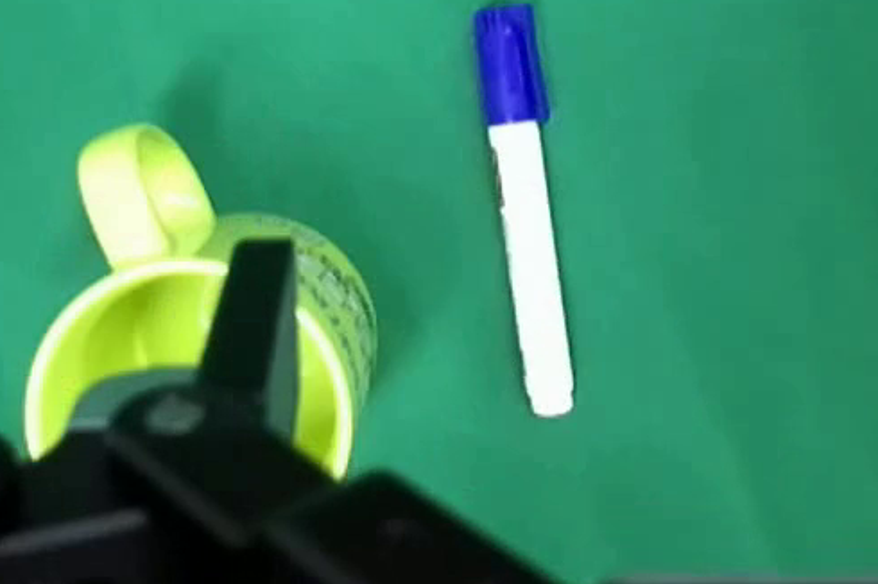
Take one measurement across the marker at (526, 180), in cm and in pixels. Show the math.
Physical size ~ 13.1 cm
Opposite edges: (501, 6), (561, 414)
Size in the image = sqrt((561 - 501)**2 + (414 - 6)**2) = 412 px
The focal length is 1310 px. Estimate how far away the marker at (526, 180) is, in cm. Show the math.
Distance from the camera = focal length * physical size / size in the image = 1310 * 13.1 / 412 = 41.7 cm
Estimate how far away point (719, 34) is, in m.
0.413
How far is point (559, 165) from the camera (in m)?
0.421
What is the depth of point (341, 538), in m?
0.092
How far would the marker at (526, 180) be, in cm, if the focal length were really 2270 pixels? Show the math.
Distance from the camera = focal length * physical size / size in the image = 2270 * 13.1 / 412 = 72.2 cm
